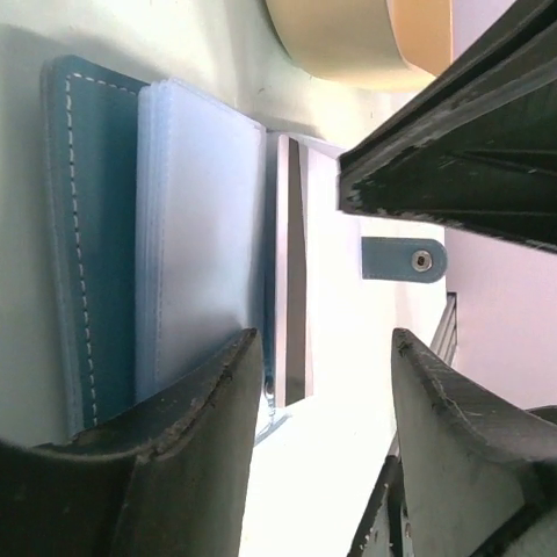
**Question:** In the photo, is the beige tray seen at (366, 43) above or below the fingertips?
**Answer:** In the photo, the beige tray seen at (366, 43) is above the fingertips.

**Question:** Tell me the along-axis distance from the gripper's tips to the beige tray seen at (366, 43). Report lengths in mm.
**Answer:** Looks like 84 millimeters.

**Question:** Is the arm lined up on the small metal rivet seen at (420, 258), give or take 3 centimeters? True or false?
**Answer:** false

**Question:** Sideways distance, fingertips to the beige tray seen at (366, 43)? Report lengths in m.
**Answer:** 0.014 meters to the right or so.

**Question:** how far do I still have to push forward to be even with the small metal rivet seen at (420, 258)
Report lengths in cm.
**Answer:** 8.4 centimeters.

